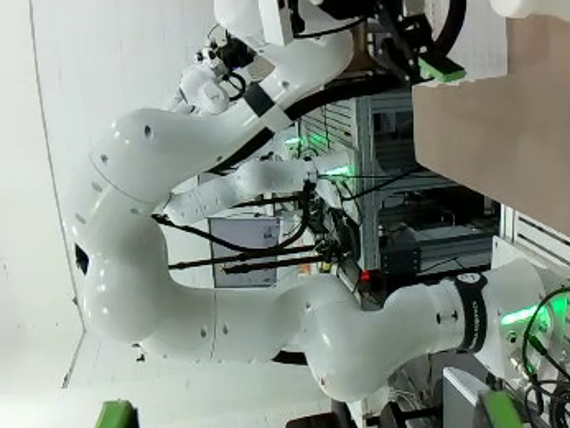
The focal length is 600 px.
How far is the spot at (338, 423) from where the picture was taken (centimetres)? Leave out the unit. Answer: 293.3
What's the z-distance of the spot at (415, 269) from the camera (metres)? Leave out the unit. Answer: 2.125
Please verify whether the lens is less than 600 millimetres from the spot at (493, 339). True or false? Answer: False.
